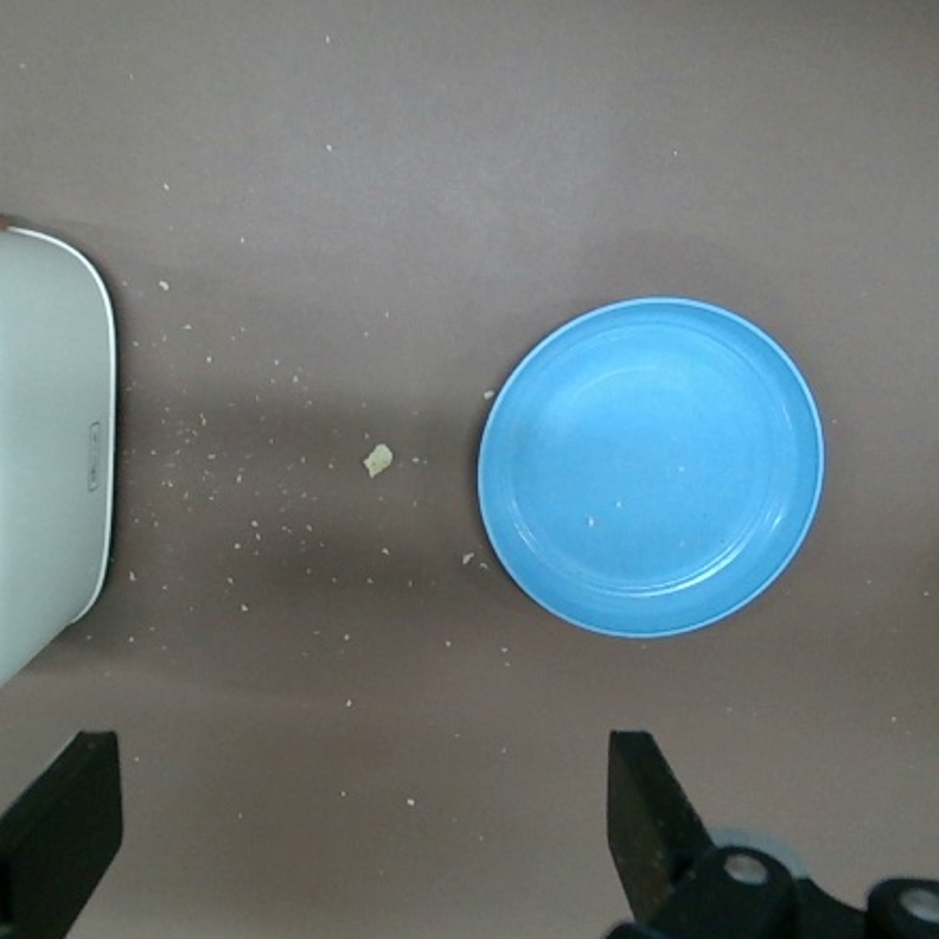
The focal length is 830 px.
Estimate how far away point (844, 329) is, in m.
0.482
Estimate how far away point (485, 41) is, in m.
0.450
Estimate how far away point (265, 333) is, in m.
0.476
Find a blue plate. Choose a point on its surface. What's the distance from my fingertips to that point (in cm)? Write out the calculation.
Where the fingertips would meet: at (367, 748), depth ≈ 16.4 cm
Blue plate: at (651, 457), depth ≈ 48.6 cm
Ahead = object depth - fingertip depth = 48.6 - 16.4 = 32.2 cm
Right of the fingertips ≈ 14.7 cm
Down from the fingertips ≈ -4.9 cm
Distance = √(ahead² + right² + down²) = √(32.2² + 14.7² + (-4.9)²) = 35.7 cm
